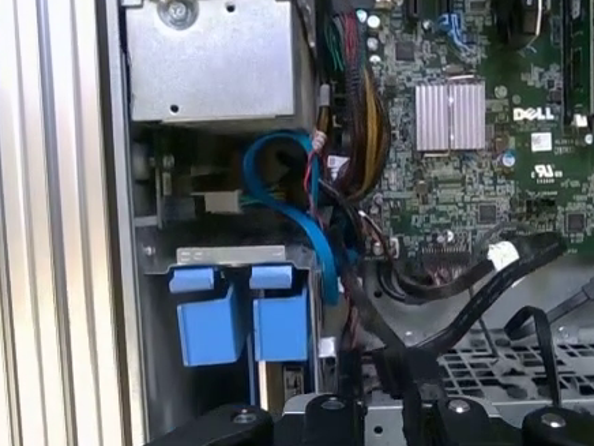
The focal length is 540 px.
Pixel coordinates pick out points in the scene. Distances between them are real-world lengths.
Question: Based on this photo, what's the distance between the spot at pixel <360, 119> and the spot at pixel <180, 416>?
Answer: 17.2 centimetres

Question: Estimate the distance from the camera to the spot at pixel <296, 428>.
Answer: 11.7 centimetres

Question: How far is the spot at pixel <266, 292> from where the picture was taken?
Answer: 22.4 centimetres

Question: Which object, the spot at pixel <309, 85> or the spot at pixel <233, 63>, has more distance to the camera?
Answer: the spot at pixel <309, 85>

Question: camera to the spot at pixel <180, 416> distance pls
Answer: 27.4 centimetres

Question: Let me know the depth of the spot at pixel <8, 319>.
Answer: 40.0 centimetres

